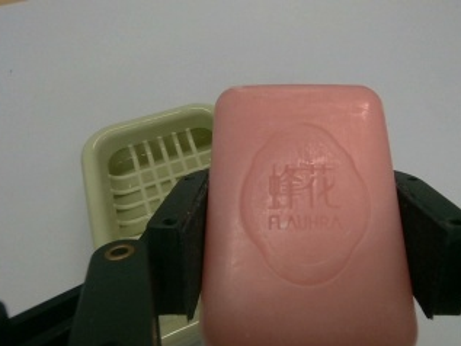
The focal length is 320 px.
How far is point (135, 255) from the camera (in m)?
0.06
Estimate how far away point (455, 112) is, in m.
0.25
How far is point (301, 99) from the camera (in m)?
0.08
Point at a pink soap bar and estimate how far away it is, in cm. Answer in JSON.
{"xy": [307, 285], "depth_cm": 6.7}
